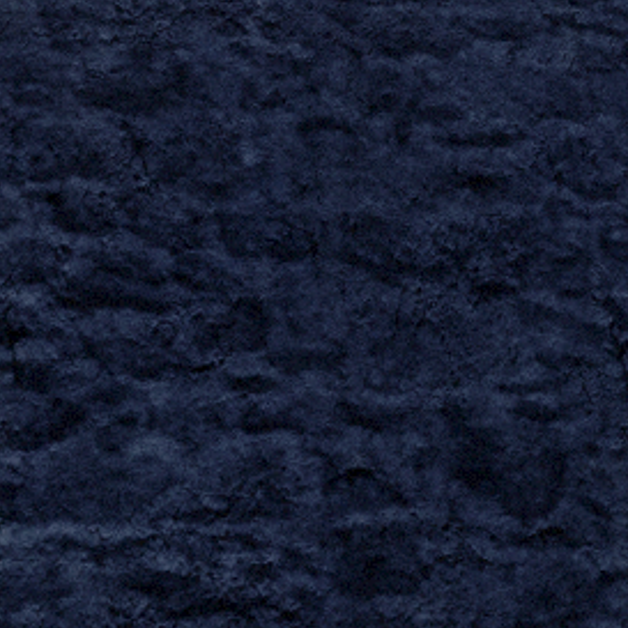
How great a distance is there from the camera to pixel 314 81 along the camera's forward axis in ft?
8.60

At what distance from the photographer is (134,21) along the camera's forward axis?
8.33 feet

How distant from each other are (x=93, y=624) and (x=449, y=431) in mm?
1208

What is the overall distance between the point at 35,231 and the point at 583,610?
6.58ft

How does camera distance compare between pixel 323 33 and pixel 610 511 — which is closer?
pixel 610 511

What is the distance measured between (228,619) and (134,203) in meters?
1.29

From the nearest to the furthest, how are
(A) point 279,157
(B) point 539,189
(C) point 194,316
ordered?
1. (C) point 194,316
2. (A) point 279,157
3. (B) point 539,189

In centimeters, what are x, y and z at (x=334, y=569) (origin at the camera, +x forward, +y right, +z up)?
(208, 6, -75)

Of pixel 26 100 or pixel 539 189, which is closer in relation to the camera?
pixel 26 100

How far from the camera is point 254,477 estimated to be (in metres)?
2.11

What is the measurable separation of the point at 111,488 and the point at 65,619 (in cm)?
39

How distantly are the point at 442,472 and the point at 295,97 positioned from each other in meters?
1.30

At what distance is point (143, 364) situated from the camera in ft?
7.04

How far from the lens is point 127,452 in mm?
2041

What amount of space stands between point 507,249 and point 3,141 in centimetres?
163

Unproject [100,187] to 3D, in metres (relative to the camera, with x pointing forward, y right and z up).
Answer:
(2.31, -0.67, 0.38)

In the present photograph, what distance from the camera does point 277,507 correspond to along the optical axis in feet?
6.87

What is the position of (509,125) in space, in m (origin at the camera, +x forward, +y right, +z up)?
(2.74, 0.63, 0.60)

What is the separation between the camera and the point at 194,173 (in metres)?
2.40

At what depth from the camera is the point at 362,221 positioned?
2483 mm

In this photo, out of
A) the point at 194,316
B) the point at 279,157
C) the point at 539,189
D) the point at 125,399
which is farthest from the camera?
the point at 539,189

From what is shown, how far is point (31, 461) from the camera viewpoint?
6.44ft
